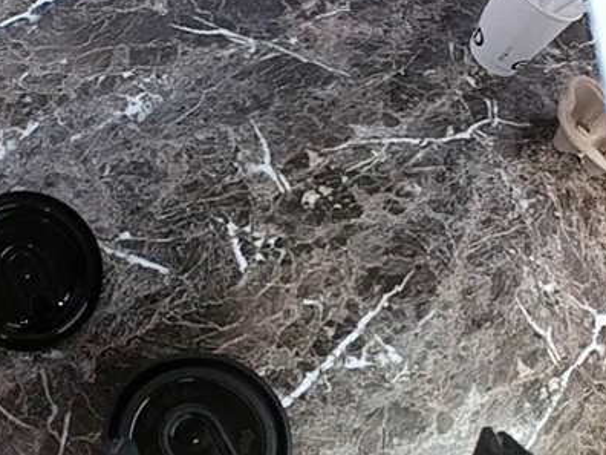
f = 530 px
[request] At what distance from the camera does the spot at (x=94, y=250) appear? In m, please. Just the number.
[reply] 0.281
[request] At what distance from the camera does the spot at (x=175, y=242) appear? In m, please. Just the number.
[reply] 0.373
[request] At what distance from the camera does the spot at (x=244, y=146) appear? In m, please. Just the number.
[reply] 0.415
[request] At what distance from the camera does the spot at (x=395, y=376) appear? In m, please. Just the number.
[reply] 0.372
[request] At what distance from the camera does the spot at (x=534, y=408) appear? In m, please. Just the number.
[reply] 0.384
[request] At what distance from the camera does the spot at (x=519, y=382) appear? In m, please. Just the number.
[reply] 0.390
